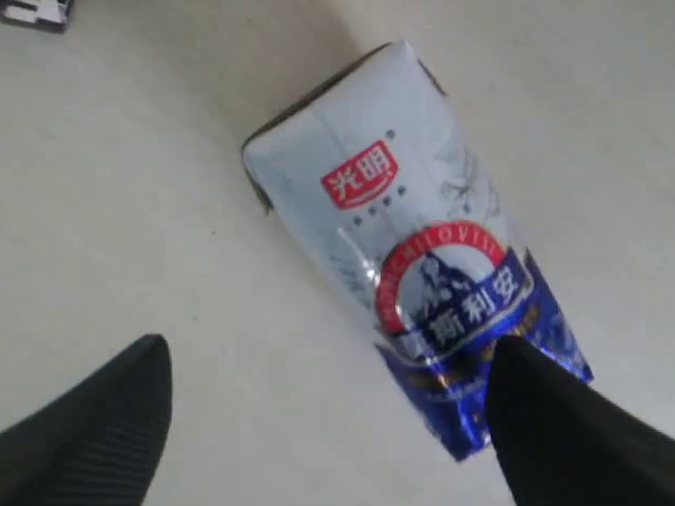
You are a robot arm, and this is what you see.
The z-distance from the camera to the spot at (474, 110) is 16 centimeters.
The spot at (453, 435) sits 13 centimeters from the camera.
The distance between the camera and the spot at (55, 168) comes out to 16 centimeters.
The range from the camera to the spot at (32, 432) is 8 centimeters.
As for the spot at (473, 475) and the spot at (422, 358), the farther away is the spot at (473, 475).
